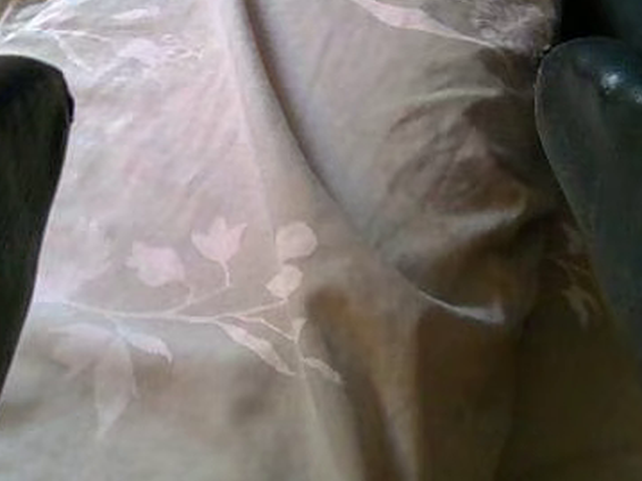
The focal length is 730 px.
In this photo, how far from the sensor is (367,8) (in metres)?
0.427

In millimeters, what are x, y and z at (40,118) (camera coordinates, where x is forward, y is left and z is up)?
(87, 35, 15)

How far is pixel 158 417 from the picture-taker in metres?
0.262

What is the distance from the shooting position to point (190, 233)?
0.324m

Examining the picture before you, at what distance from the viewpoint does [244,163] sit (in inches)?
13.63

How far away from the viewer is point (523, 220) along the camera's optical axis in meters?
0.355

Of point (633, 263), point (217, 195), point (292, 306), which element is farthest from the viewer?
point (217, 195)

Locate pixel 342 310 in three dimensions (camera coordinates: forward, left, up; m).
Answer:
(0.263, -0.008, -0.025)

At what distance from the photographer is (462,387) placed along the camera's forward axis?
28.3 centimetres

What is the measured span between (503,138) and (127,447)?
23.2 cm

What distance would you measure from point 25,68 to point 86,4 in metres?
0.440

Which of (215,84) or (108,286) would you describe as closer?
(108,286)

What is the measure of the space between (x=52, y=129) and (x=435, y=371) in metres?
0.199

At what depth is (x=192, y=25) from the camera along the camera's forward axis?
0.444 meters

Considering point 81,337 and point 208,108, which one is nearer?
point 81,337

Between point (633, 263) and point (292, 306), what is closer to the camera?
point (633, 263)

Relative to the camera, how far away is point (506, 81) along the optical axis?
38.7 centimetres

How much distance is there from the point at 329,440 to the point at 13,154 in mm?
184

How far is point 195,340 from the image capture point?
11.04 inches

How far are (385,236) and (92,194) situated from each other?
0.493ft

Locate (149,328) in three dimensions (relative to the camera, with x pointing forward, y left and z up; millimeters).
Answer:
(290, 68, -35)

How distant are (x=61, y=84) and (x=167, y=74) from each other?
1.097 feet

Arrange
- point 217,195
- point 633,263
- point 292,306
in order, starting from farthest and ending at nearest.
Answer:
point 217,195, point 292,306, point 633,263
